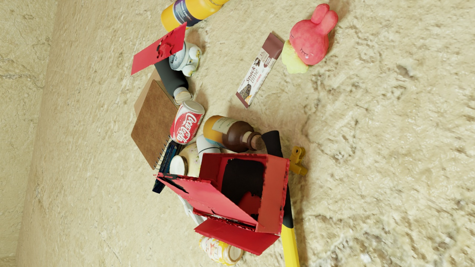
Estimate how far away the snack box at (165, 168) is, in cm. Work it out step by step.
Opposite edges: (176, 142), (154, 192)
Real size parallel to the image plane ≈ 14.6 cm
Size in pixels = √((176 − 154)² + (192 − 142)²) = 55 px
Focal length ≈ 340 px
Distance = focal length × real size ÷ size in pixels = 340 × 14.6 ÷ 55 = 90.3 cm
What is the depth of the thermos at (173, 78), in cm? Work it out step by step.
Opposite edges: (163, 59), (184, 101)
Real size parallel to the image plane ≈ 13.1 cm
Size in pixels = √((184 − 163)² + (101 − 59)²) = 47 px
Distance = focal length × real size ÷ size in pixels = 340 × 13.1 ÷ 47 = 94.8 cm
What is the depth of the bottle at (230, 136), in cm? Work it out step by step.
Opposite edges: (203, 125), (264, 146)
Real size parallel to the image plane ≈ 13.6 cm
Size in pixels = √((264 − 203)² + (146 − 125)²) = 65 px
Distance = focal length × real size ÷ size in pixels = 340 × 13.6 ÷ 65 = 71.1 cm
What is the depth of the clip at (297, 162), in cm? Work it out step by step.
Opposite edges: (298, 146), (298, 174)
Real size parallel to the image plane ≈ 5.2 cm
Size in pixels = 174 − 146 = 28 px
Distance = focal length × real size ÷ size in pixels = 340 × 5.2 ÷ 28 = 63.1 cm
